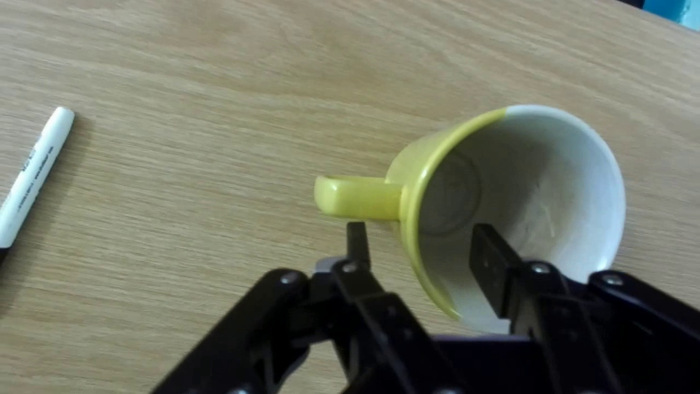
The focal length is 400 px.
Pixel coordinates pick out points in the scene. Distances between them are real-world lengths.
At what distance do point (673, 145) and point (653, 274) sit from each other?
0.340 feet

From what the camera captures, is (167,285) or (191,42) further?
(167,285)

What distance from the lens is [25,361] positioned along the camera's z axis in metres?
0.245

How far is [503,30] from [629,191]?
16.0 cm

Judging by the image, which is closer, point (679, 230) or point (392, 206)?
point (392, 206)

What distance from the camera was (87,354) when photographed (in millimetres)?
252

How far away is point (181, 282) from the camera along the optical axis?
10.06 inches

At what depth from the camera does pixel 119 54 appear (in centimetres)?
22.7

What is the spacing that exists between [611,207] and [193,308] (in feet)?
0.796

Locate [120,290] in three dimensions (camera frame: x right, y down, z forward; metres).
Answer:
(-0.142, 0.057, 0.249)

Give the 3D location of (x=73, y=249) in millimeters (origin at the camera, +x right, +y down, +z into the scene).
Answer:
(-166, 30, 241)

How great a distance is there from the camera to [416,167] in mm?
176

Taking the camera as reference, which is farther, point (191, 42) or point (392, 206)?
point (191, 42)

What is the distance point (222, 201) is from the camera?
0.252 meters

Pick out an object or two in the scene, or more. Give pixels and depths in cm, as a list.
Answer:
- cup [525,191]: 22.9 cm
- wood-grain table [191,137]: 24.2 cm
- marker [36,178]: 22.5 cm

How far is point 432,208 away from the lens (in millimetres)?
272

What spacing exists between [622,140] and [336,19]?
0.227 m

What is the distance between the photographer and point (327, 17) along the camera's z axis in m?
0.245
